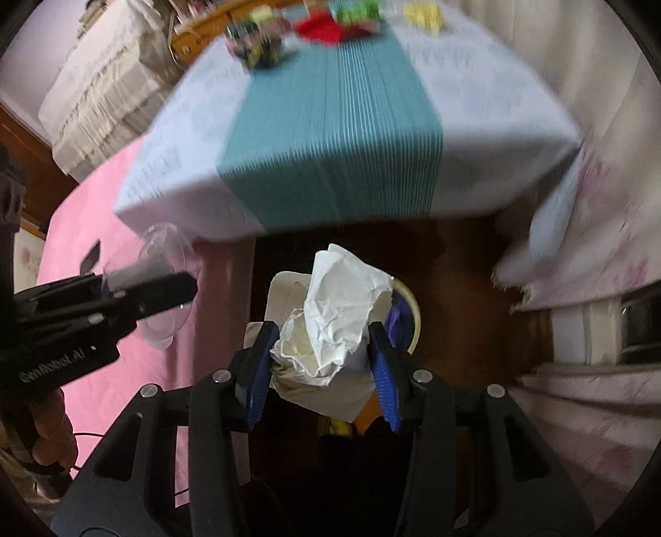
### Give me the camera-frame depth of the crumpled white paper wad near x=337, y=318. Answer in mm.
114mm

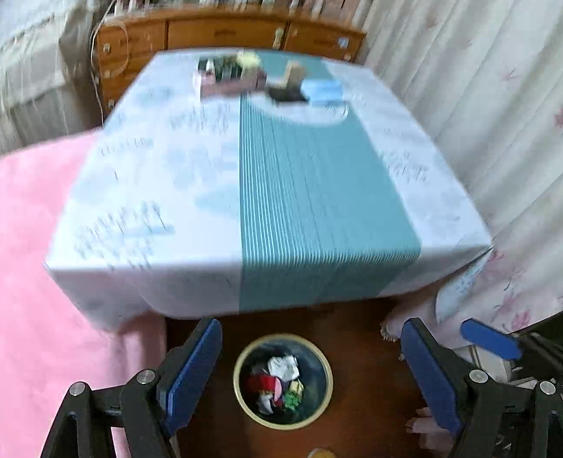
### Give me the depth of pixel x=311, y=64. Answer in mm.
731mm

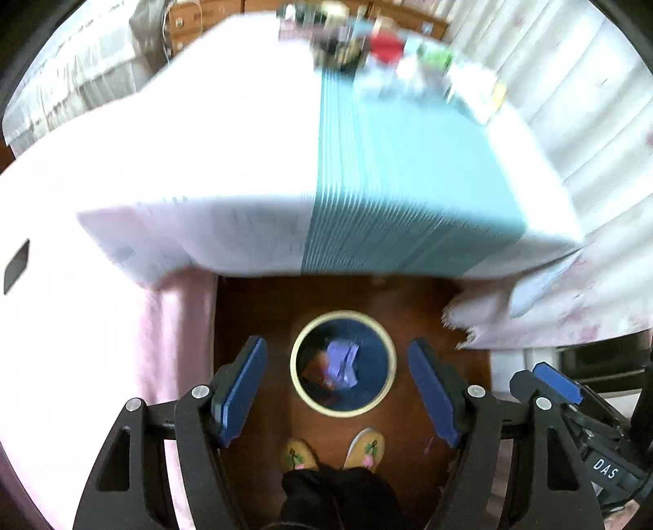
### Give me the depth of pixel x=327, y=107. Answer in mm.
240mm

